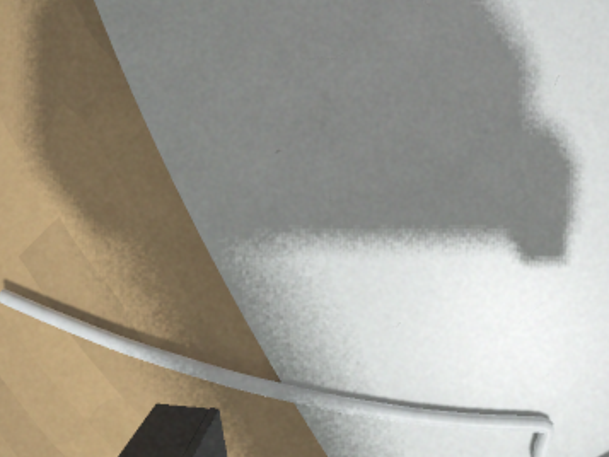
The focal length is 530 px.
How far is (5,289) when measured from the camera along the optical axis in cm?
20.7

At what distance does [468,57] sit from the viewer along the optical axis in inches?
6.28

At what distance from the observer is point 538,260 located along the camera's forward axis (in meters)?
0.169

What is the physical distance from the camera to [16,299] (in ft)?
0.650

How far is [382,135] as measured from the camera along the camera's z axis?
16.9 centimetres

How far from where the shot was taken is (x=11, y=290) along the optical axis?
207mm

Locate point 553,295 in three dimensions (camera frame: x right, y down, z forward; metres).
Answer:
(0.087, 0.024, 0.171)

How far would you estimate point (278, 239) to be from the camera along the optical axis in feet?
0.595

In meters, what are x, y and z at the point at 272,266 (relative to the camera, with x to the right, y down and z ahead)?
(-0.011, 0.013, 0.184)

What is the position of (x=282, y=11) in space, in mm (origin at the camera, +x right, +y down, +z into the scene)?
(-9, -72, 165)

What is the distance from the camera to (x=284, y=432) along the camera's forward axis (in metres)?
0.200

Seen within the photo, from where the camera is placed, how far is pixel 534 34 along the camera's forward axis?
15.4 centimetres
